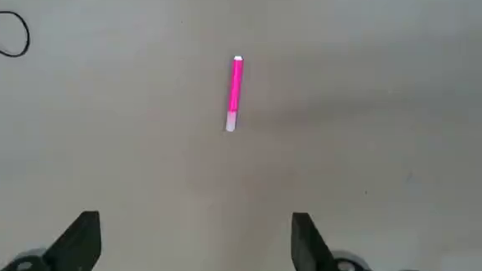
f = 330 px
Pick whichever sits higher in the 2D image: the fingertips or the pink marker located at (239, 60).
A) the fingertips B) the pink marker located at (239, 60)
B
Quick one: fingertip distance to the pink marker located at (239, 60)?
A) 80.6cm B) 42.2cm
B
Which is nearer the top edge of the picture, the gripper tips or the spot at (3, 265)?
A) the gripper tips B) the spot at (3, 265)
A
